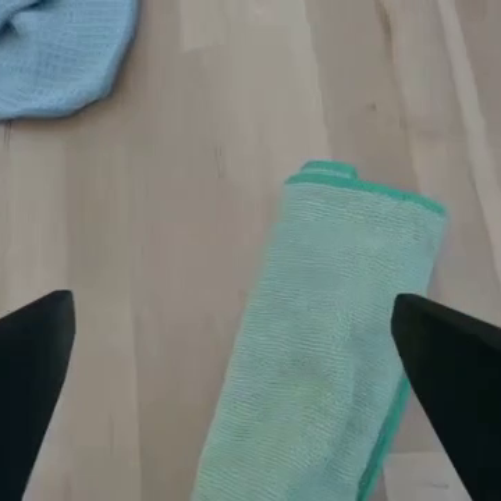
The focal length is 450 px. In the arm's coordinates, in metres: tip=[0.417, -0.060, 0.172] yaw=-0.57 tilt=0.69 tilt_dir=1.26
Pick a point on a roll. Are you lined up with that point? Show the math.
Roll: at (334, 347)
Where the gripper would land if lowered straight down: (264, 367)
Error right in the image ≈ 0.038 m
Error up in the image ≈ 0.010 m
Image right, in the arm's axes = (cos(yaw), sin(yaw)) = (cos(-0.57), sin(-0.57)) = (0.842, -0.540)
Image up, in the arm's axes = (-sin(yaw), cos(yaw)) = (0.540, 0.842)
Move = error right × image right + error up × image up = 0.038 × (0.842, -0.540) + 0.010 × (0.540, 0.842) = (0.037, -0.012) m
Goal = tip + move = (0.417, -0.060) + (0.037, -0.012) = (0.454, -0.072) m
Distance to move = √(0.037² + (-0.012)²) = 0.039 m
Lined up (within 0.02 m)? 0.039 ≥ 0.02, so no
